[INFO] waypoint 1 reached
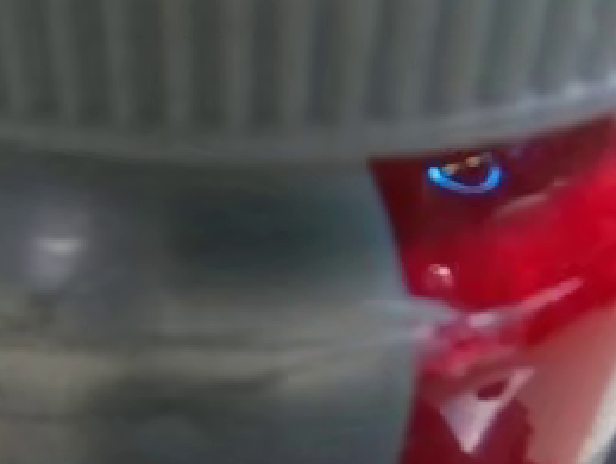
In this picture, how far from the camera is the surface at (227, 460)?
60 mm or so.
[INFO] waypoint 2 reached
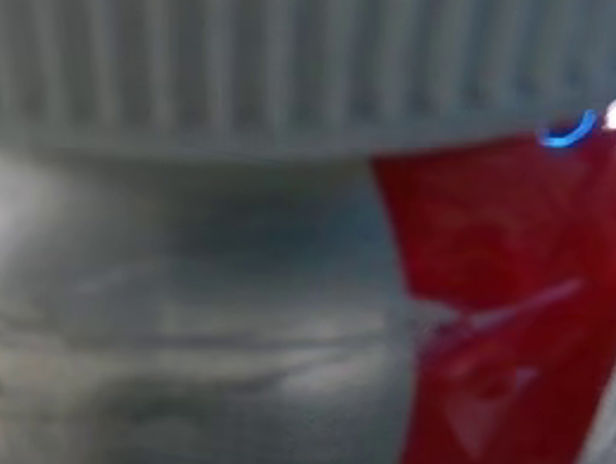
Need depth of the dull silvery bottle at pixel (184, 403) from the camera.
57 mm, roughly.
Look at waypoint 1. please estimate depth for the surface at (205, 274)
Roughly 57 mm from the viewpoint.
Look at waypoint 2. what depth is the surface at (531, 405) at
Estimated at 64 mm.
